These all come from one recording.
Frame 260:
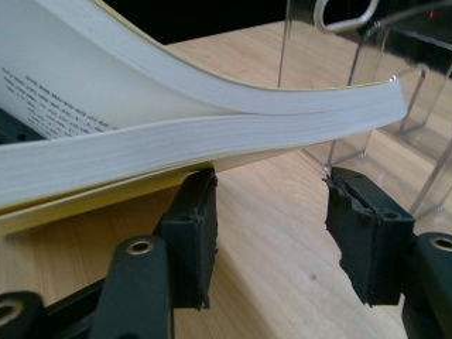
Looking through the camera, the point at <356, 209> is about eight centimetres away.
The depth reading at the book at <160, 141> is eight centimetres.
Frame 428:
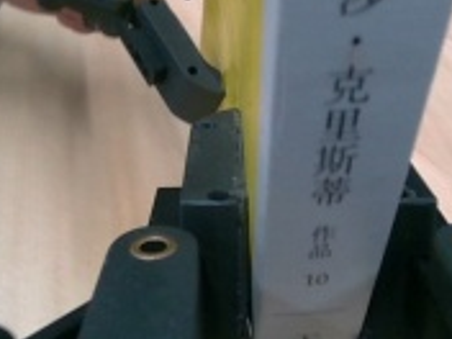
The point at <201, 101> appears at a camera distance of seventeen centimetres.
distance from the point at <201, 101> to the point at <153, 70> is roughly two centimetres
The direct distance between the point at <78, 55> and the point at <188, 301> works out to thirty-one centimetres.
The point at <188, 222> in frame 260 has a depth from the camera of seven centimetres.
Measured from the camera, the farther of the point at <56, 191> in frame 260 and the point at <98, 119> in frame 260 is the point at <98, 119> in frame 260.
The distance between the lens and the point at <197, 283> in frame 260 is seven centimetres.
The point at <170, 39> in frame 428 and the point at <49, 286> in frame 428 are twelve centimetres apart.
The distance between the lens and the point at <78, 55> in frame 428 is thirty-five centimetres.
